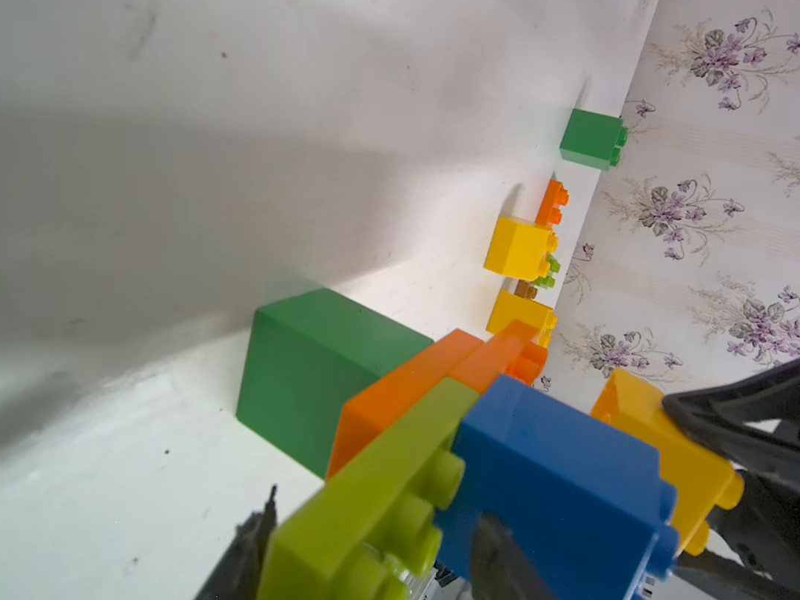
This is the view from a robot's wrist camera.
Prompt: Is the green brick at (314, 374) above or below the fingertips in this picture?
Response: The green brick at (314, 374) appears above the fingertips in the picture.

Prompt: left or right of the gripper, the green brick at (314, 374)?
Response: Hmm, left.

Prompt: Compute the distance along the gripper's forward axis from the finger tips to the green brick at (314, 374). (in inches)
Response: 1.4 inches more.

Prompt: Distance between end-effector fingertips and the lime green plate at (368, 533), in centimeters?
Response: 2.9 centimeters, roughly.

